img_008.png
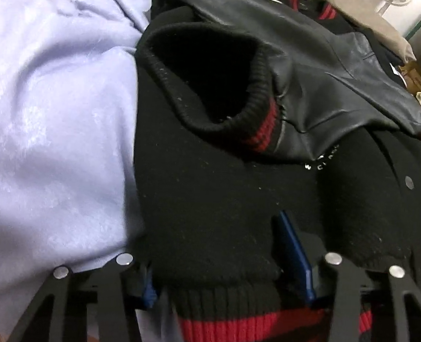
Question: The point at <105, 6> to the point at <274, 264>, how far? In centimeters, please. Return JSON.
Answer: {"answer_cm": 28.9}

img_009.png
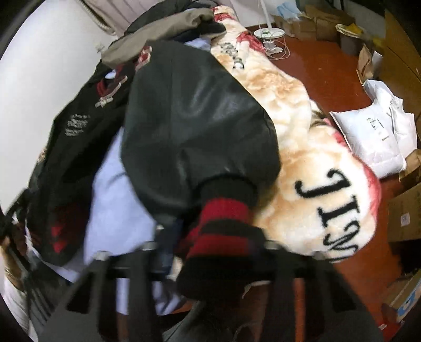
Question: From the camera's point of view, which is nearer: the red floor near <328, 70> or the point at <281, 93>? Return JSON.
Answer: {"answer": "point at <281, 93>"}

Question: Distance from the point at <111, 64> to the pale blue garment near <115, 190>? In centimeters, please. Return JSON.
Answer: {"answer_cm": 71.6}

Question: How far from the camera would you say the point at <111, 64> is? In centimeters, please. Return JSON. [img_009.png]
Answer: {"answer_cm": 49.6}

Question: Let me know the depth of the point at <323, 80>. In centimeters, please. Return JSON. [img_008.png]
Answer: {"answer_cm": 20.9}

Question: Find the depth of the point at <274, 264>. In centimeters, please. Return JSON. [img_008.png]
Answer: {"answer_cm": 8.6}

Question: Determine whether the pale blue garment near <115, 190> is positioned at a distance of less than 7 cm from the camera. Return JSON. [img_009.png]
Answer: {"answer": false}

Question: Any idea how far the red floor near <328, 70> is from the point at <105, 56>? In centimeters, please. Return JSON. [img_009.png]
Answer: {"answer_cm": 132.3}

